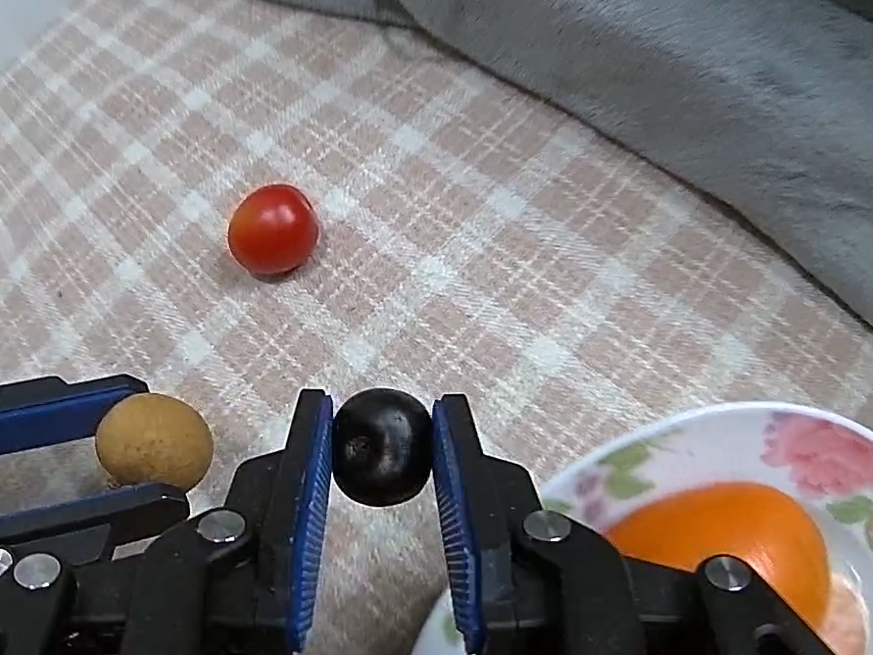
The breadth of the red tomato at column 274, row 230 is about 3 cm.
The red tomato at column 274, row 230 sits 21 cm from the camera.
